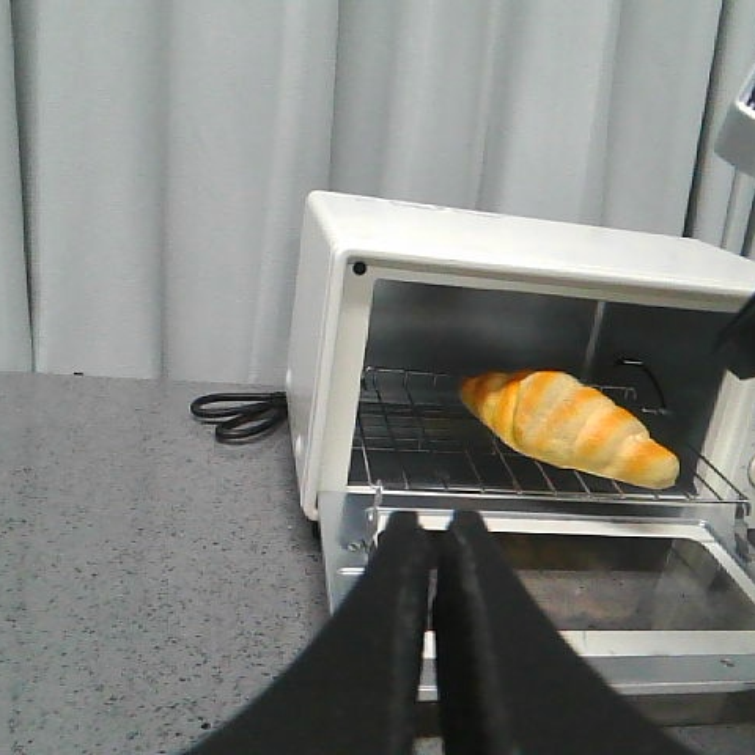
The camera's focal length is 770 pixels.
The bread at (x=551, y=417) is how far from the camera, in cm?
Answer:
Approx. 49.0 cm
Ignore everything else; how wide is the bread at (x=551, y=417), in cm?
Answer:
Approx. 5.5 cm
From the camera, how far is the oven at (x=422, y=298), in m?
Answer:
Approx. 0.703 m
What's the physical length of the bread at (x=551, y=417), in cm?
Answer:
Approx. 15.4 cm
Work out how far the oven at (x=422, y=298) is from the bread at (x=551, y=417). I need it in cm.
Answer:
Approx. 24.6 cm
